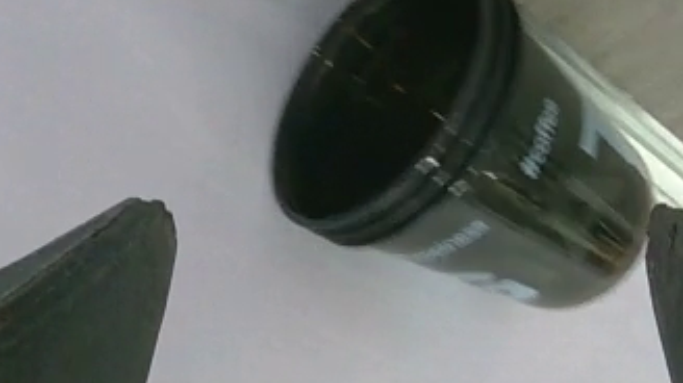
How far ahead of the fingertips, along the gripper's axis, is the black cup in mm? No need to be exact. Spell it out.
Forty-four millimetres.
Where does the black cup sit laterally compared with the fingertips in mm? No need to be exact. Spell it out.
Right: seven millimetres.
